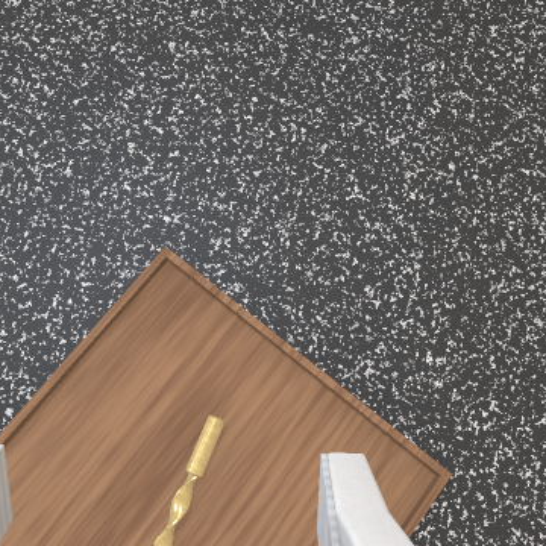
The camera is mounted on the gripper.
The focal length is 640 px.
### Teleop here — fingers closer to the point at (464, 527) or the tray at (155, 411)?
the tray at (155, 411)

### Side offset from my fingertips to the point at (510, 346) in centimetres?
19.4 centimetres to the right

### Which of the point at (486, 376) or the drill bit at (193, 475) is nearest the gripper's fingertips?
the drill bit at (193, 475)

### Teleop check — nudging the hand 10 centimetres forward, would it still be short of the point at (510, 346)? (yes/no)
yes

